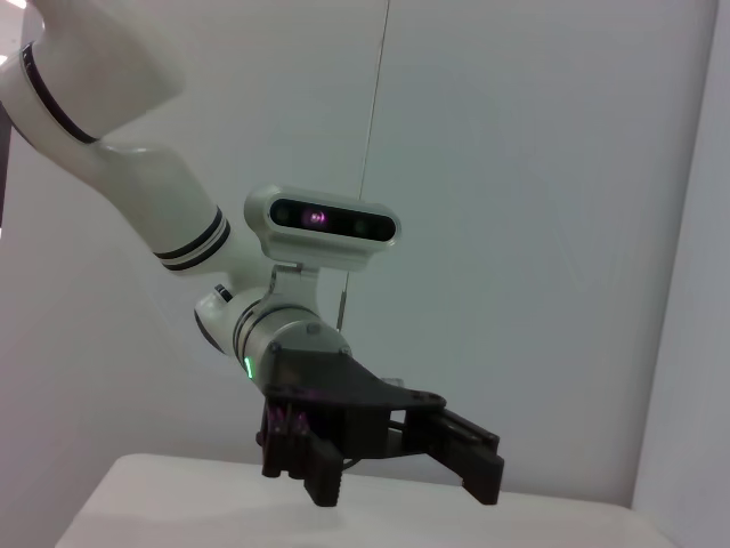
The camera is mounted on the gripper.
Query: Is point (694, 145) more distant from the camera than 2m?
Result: No
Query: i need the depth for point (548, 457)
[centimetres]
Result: 82.4cm
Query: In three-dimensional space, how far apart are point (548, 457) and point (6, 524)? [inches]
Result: 23.8in
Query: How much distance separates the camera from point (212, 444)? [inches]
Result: 30.0in
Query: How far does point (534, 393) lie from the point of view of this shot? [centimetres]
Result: 81.0cm
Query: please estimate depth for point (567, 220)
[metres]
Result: 0.789m
